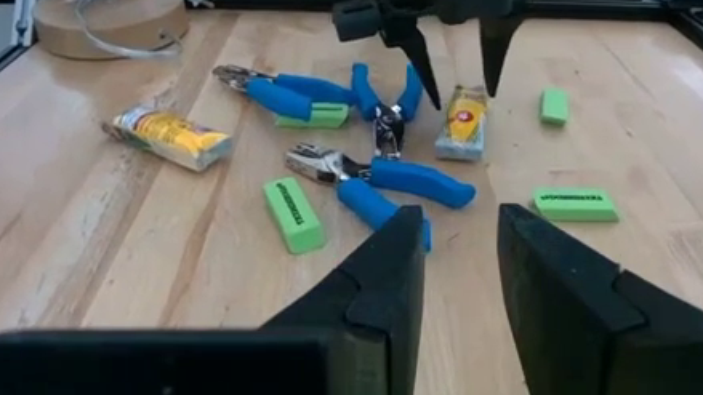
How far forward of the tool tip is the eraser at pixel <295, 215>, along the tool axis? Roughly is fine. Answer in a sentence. That'd be 19 centimeters.
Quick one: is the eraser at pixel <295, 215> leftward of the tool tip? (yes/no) yes
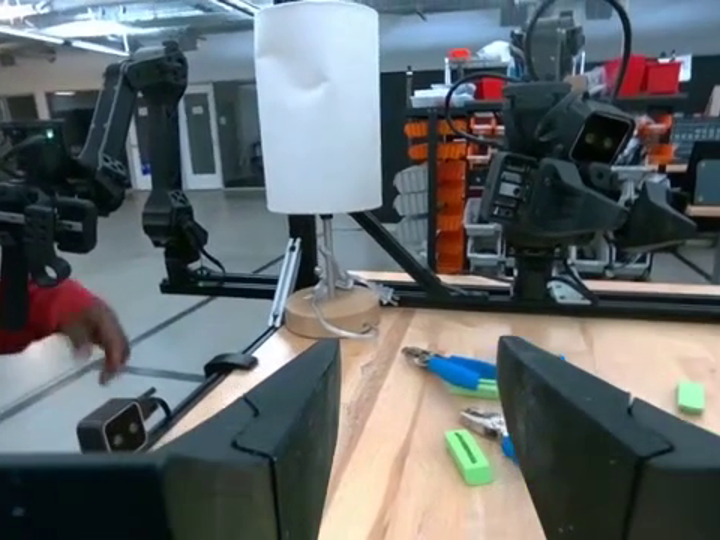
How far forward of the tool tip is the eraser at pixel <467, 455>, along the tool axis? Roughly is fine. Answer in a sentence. That'd be 23 centimeters.
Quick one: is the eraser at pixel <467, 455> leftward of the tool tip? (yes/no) no
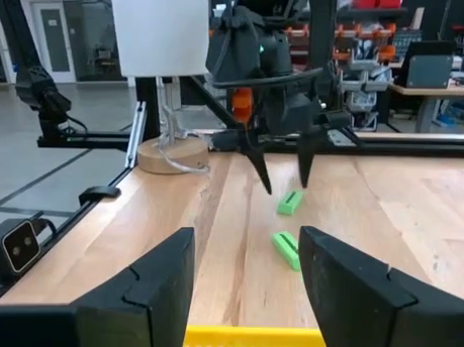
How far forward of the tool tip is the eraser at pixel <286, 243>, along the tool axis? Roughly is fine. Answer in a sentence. That'd be 23 centimeters.
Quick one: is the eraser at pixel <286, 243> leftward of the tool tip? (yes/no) no
